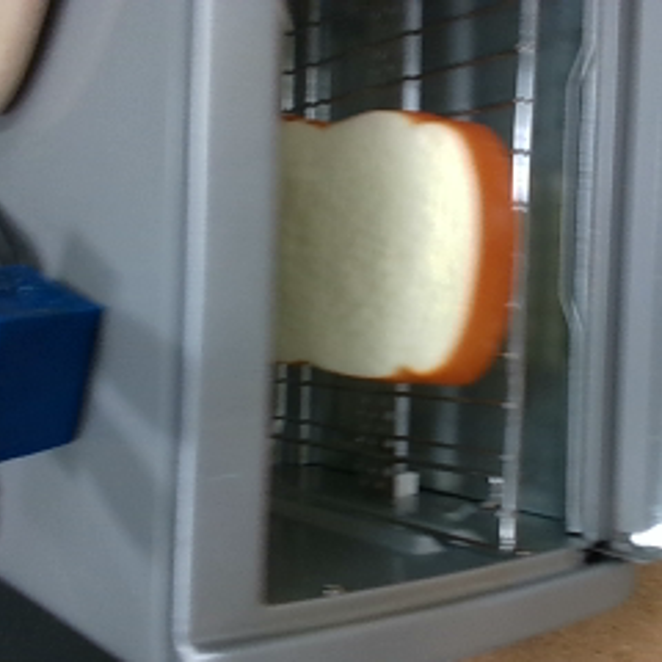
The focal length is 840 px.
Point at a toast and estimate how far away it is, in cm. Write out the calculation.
Location: (395, 249)
Opposite edges: (395, 111), (395, 382)
Apparent size = 382 - 111 = 271 px
Real size ≈ 10.0 cm
Depth = focal length × real size / apparent size = 840 × 10.0 / 271 = 31.0 cm
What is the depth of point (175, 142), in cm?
24.3
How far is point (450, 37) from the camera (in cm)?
37.8
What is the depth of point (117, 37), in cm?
26.7
